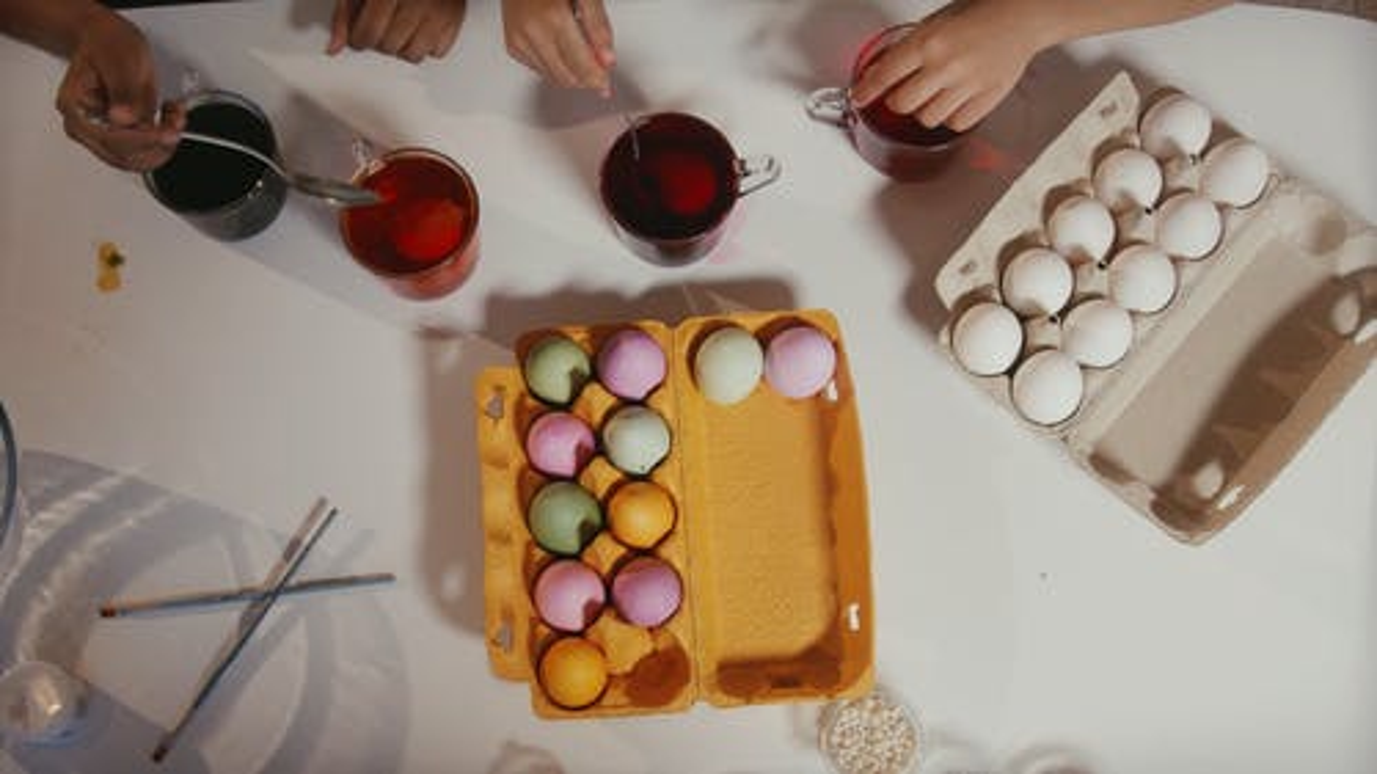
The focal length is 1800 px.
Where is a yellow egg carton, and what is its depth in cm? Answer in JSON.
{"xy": [717, 544], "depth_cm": 111.4}
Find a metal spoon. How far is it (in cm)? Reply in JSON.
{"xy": [296, 177], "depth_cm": 109.7}
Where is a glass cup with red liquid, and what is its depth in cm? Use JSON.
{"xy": [676, 185], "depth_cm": 111.5}
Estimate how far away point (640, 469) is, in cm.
108.1
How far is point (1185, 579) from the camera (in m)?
1.120
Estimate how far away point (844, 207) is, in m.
1.154
